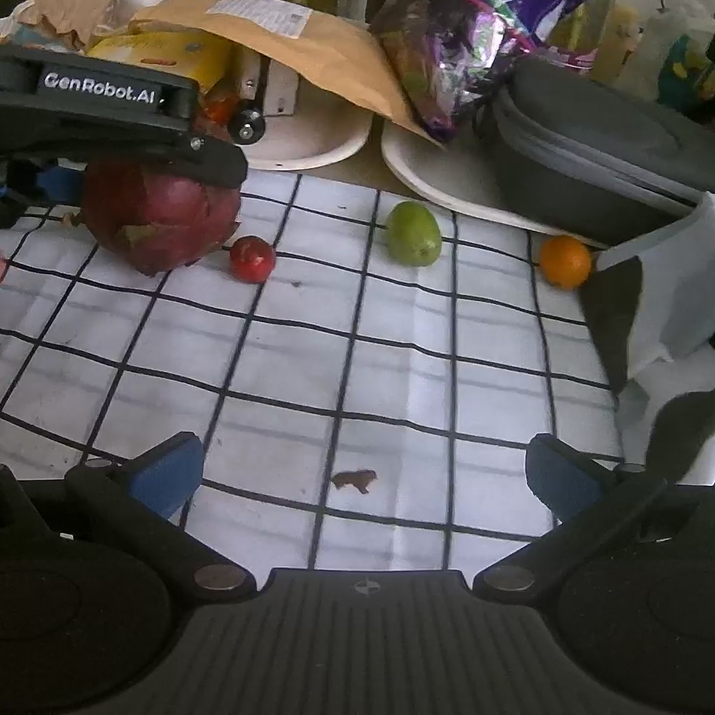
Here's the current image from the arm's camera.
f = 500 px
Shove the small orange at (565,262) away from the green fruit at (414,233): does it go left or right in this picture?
right
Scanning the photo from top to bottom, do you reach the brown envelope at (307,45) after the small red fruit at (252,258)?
no
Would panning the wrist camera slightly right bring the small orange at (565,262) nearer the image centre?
yes
